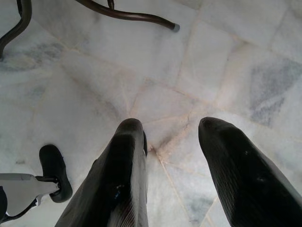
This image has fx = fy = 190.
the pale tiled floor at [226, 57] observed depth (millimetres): 667
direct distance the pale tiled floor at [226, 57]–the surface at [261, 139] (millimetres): 311
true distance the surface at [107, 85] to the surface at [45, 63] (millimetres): 235
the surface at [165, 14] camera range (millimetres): 673
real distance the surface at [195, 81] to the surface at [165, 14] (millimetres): 263
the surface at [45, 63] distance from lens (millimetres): 666
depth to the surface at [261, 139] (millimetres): 655
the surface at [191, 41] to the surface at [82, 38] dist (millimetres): 384
